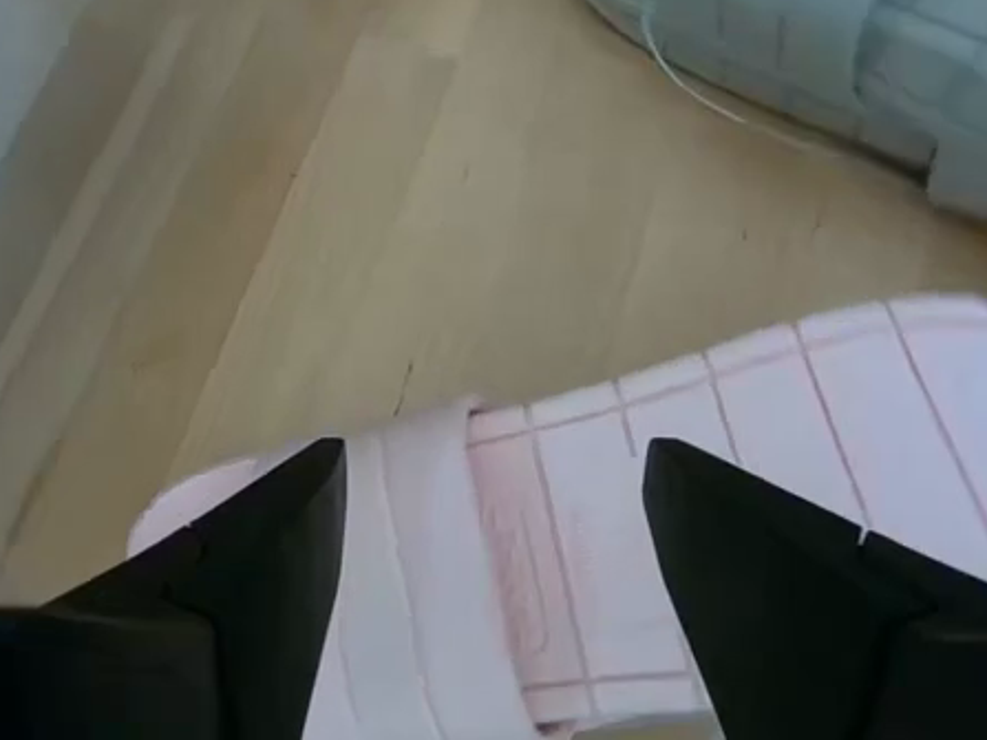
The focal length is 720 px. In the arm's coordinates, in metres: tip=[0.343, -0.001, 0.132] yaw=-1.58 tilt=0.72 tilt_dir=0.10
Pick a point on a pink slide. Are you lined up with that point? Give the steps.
Pink slide: at (917, 409)
Where the gripper would land, going straight down: (487, 531)
Error right in the picture ≈ 0.108 m
Error up in the picture ≈ 0.027 m
Picture right, in the arm's axes = (cos(yaw), sin(yaw)) = (cos(-1.58), sin(-1.58)) = (-0.009, -1.000)
Picture up, in the arm's axes = (-sin(yaw), cos(yaw)) = (1.000, -0.009)
Move = error right × picture right + error up × picture up = 0.108 × (-0.009, -1.000) + 0.027 × (1.000, -0.009) = (0.026, -0.108) m
Target = tip + move = (0.343, -0.001) + (0.026, -0.108) = (0.369, -0.109) m
Length of the move = √(0.026² + (-0.108)²) = 0.111 m
Lined up (within 0.02 m)? 0.111 ≥ 0.02, so no
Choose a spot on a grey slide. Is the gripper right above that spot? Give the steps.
Grey slide: at (930, 47)
Where the gripper would land, going straight down: (487, 531)
Error right in the picture ≈ 0.140 m
Error up in the picture ≈ 0.140 m
Picture right, in the arm's axes = (cos(yaw), sin(yaw)) = (cos(-1.58), sin(-1.58)) = (-0.009, -1.000)
Picture up, in the arm's axes = (-sin(yaw), cos(yaw)) = (1.000, -0.009)
Move = error right × picture right + error up × picture up = 0.140 × (-0.009, -1.000) + 0.140 × (1.000, -0.009) = (0.139, -0.141) m
Target = tip + move = (0.343, -0.001) + (0.139, -0.141) = (0.482, -0.142) m
Length of the move = √(0.139² + (-0.141)²) = 0.198 m
Lined up (within 0.02 m)? 0.198 ≥ 0.02, so no
